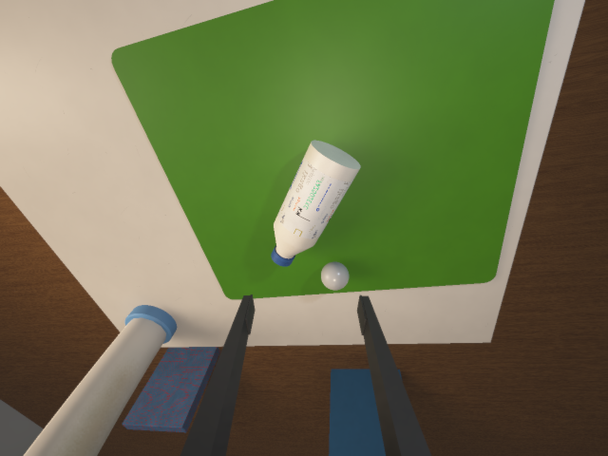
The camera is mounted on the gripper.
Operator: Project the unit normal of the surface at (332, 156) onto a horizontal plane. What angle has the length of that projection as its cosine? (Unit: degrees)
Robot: Approx. 1°.
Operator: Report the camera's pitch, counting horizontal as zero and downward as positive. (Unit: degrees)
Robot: Approx. 58°.
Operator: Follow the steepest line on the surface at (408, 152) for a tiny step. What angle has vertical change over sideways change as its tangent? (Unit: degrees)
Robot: Approx. 0°.
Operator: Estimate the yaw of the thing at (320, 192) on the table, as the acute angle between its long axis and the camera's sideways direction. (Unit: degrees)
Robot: Approx. 66°.
